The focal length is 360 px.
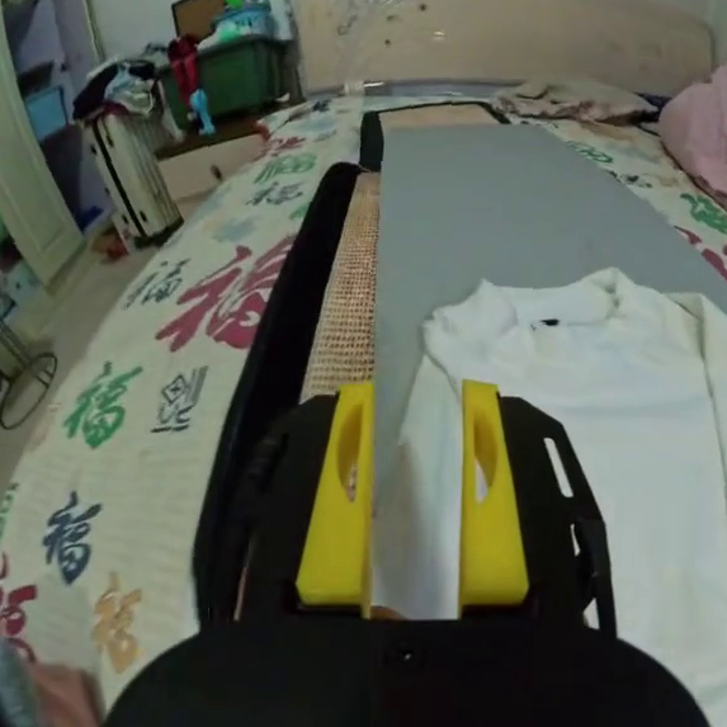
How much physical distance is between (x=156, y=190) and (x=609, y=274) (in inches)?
94.44

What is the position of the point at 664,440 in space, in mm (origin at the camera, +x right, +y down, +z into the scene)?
(265, 68, 240)

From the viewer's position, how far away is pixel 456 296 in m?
0.418

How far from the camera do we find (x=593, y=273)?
1.360 ft

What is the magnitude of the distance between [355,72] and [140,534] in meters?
2.284

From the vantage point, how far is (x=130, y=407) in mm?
409

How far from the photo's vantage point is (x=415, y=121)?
1.148 meters

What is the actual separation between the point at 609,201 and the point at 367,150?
66.4cm

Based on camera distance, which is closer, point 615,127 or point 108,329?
point 108,329

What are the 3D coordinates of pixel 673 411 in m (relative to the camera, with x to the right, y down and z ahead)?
(0.293, 0.044, 0.255)

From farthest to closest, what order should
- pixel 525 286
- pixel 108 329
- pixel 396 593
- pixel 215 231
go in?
pixel 215 231
pixel 108 329
pixel 525 286
pixel 396 593

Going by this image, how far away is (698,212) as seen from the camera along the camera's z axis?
53.8 centimetres

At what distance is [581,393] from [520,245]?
0.911 ft

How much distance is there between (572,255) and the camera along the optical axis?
44.7cm

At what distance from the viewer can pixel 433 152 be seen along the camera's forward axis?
833 mm

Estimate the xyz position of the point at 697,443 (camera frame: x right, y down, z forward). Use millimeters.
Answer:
(303, 72, 229)

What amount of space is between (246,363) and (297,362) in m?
0.055

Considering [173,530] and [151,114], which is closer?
[173,530]

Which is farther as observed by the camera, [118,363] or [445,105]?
[445,105]

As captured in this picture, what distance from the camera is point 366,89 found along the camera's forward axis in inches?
64.26

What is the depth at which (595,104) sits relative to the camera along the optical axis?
3.393 feet

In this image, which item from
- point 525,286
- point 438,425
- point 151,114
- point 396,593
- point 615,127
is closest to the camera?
point 396,593

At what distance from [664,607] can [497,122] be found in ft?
4.683
